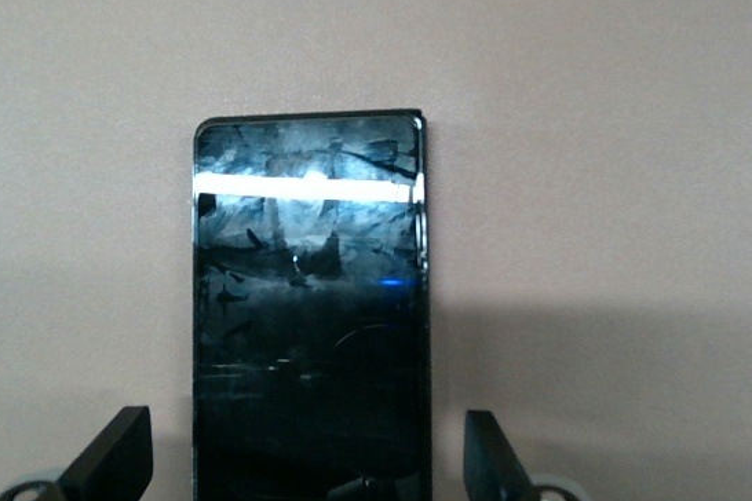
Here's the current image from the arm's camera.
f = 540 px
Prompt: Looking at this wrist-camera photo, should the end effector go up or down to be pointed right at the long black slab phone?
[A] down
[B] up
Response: [B] up

